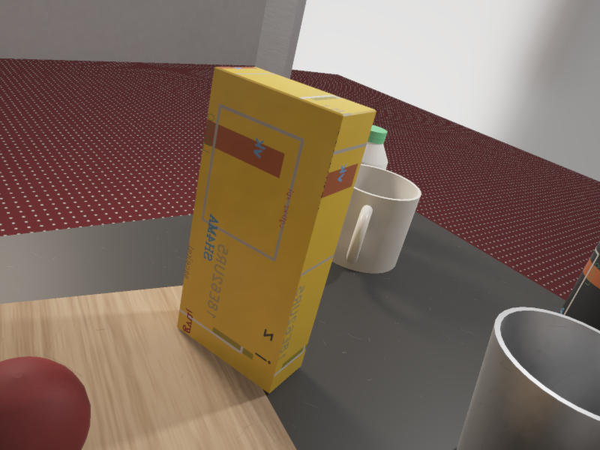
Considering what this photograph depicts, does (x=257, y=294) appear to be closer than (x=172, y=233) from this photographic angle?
Yes

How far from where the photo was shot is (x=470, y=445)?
0.891ft

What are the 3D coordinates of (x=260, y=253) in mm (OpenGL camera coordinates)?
(-23, -16, -283)

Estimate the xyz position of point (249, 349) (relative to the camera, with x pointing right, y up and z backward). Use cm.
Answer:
(-3.2, -7.9, -30.9)

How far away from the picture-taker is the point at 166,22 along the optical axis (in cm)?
426.9

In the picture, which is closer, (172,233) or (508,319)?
(508,319)

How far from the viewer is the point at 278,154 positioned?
0.258 m

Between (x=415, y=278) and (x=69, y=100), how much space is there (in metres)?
2.892

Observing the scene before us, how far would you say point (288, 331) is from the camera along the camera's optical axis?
29.1cm

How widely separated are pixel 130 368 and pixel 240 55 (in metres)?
5.253

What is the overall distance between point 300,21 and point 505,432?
1775mm

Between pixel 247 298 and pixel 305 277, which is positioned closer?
pixel 305 277

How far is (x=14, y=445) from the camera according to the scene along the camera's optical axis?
0.635 ft

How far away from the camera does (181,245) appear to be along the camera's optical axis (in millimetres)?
447

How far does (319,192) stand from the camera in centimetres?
25.0

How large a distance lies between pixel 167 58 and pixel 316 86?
1.536 m

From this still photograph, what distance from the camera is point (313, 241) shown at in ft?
0.866
